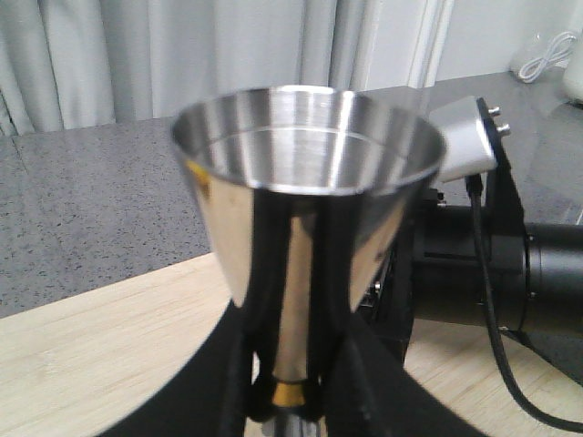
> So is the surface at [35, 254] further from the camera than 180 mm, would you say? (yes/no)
Yes
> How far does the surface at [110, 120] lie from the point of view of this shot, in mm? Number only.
576
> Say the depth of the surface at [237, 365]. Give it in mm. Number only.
78
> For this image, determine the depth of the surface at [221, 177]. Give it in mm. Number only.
61
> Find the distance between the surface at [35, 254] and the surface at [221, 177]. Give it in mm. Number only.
337
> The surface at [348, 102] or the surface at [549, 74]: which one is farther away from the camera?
surface at [549, 74]
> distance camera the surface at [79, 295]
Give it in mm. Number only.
283
